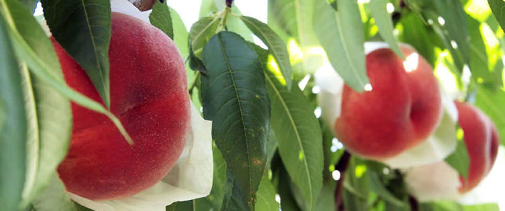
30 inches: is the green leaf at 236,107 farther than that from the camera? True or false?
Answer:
False
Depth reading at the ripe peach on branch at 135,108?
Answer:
About 17.5 inches
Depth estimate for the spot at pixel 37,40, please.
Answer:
About 14.8 inches
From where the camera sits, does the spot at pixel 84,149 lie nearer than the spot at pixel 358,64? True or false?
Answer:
True
